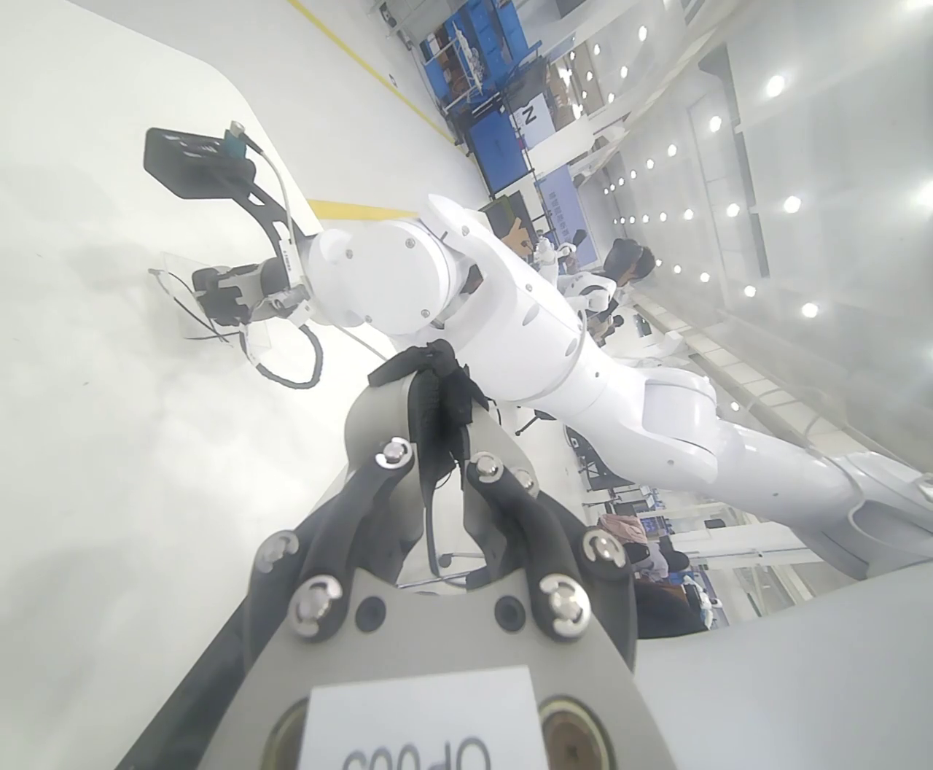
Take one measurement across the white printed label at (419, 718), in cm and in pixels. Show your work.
True size ≈ 3.5 cm
Opposite edges: (307, 718), (538, 718)
Apparent size = 538 - 307 = 231 px
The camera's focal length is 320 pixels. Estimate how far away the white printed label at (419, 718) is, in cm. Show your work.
Depth = focal length * true size / apparent size = 320 * 3.5 / 231 = 4.8 cm
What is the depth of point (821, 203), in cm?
372.5
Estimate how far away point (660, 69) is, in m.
4.701
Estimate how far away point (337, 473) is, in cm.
46.1
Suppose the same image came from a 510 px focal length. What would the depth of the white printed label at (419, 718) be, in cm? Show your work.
Depth = focal length * true size / apparent size = 510 * 3.5 / 231 = 7.7 cm
